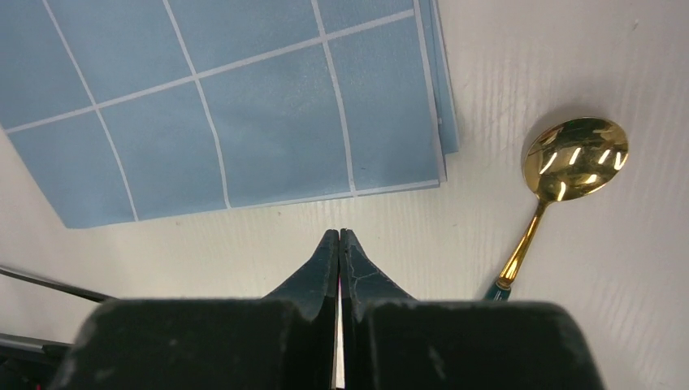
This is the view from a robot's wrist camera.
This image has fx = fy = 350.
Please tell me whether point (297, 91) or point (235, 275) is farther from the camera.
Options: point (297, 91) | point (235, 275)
point (235, 275)
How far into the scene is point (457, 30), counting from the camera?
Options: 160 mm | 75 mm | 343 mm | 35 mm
160 mm
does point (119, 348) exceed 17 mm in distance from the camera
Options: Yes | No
Yes
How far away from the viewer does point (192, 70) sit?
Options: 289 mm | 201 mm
201 mm
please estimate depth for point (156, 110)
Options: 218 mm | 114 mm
218 mm
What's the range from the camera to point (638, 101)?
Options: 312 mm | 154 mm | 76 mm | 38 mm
154 mm
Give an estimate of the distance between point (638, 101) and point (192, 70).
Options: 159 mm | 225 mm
225 mm
